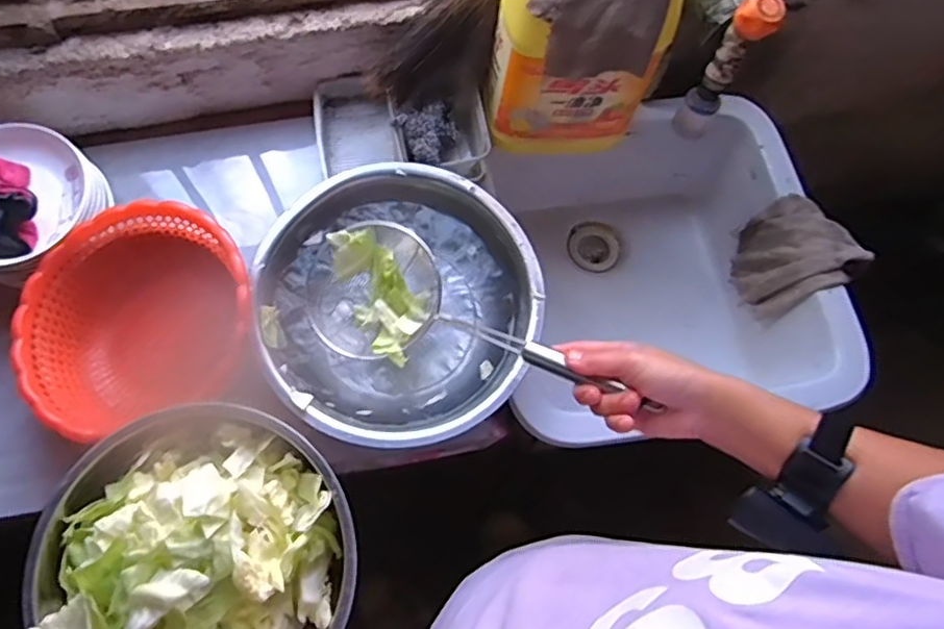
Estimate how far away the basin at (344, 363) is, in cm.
73.9
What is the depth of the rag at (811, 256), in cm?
88.9
